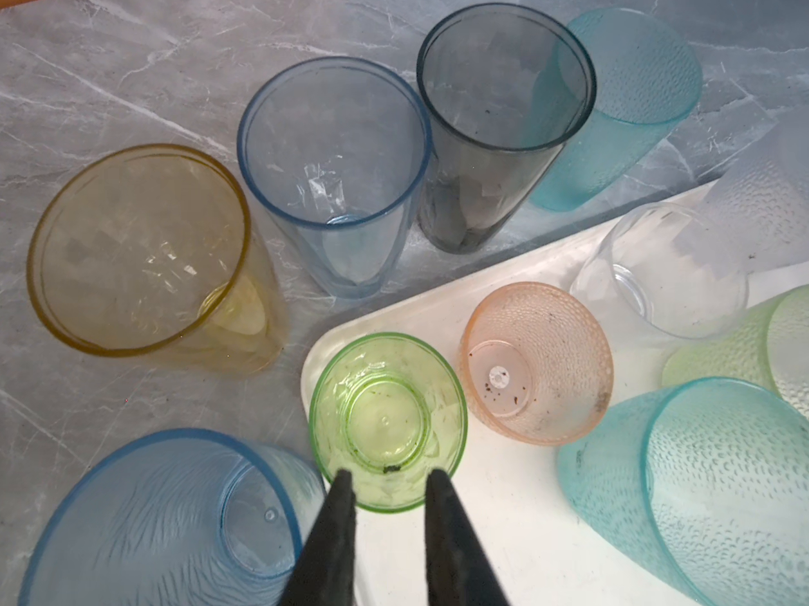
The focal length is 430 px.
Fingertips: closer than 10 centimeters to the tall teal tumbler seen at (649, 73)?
No
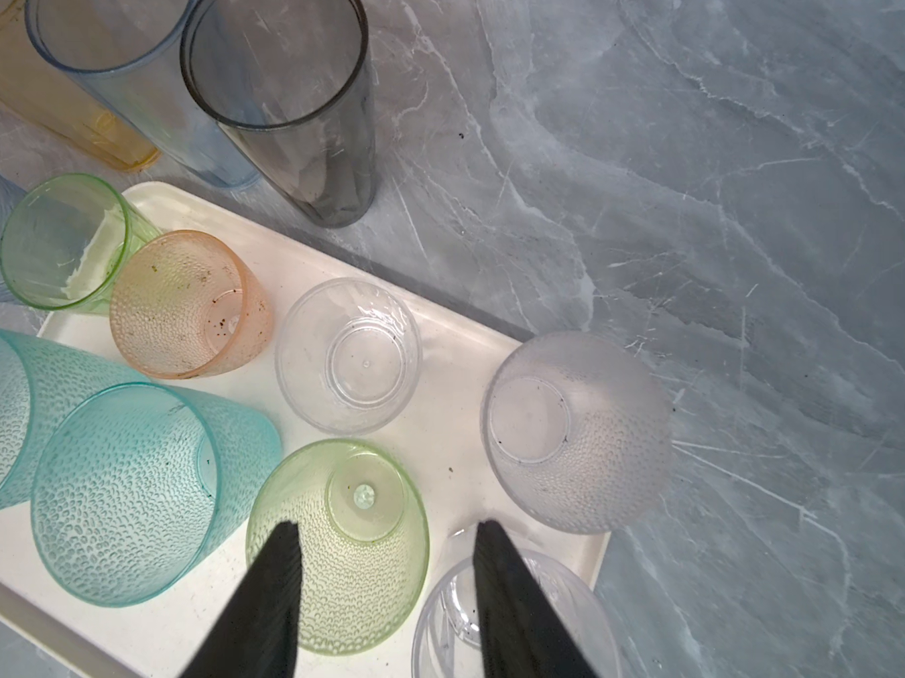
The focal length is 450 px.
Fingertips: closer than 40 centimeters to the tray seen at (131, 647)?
Yes
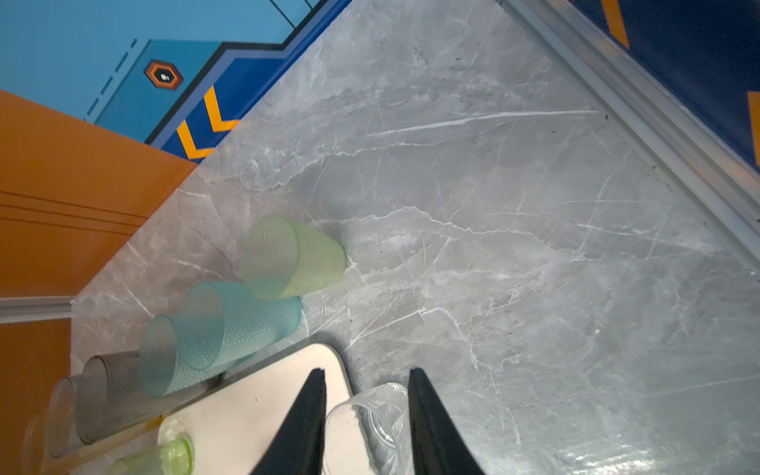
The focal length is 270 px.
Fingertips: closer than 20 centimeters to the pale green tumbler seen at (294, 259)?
Yes
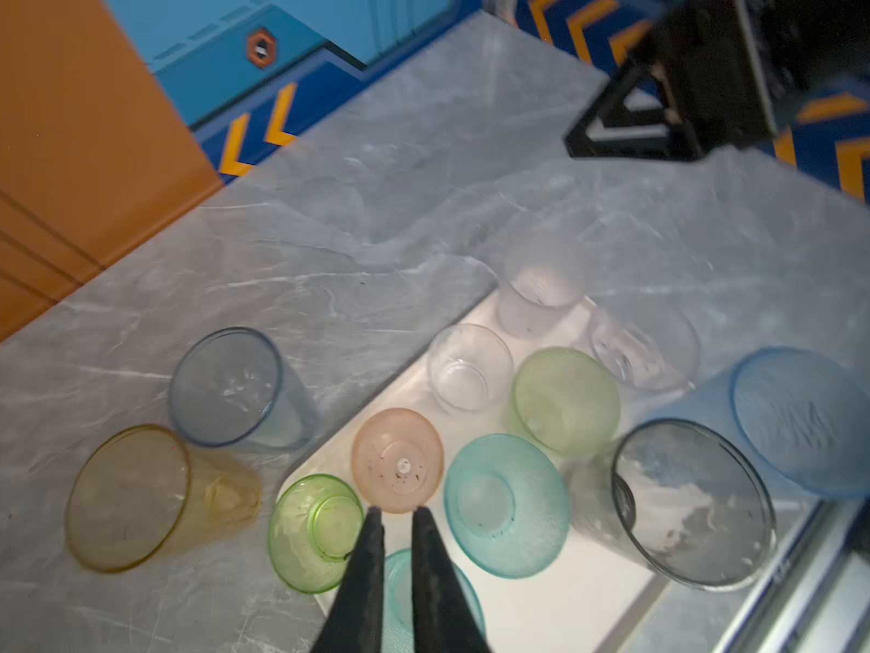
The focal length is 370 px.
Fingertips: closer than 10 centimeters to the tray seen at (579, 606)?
No
